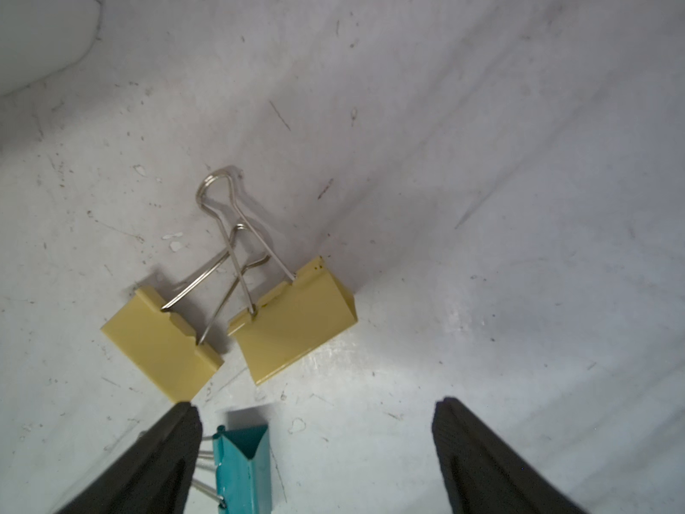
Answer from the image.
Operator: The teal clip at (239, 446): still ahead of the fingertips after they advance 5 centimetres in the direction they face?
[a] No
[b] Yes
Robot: a
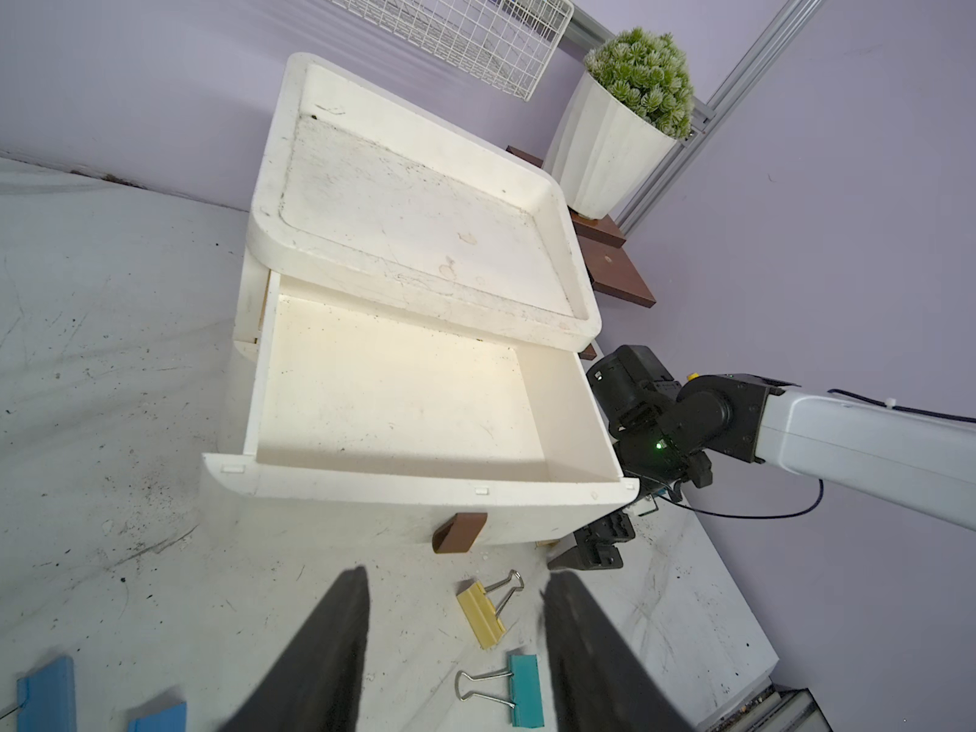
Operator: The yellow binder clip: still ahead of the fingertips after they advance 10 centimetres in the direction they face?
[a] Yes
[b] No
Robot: a
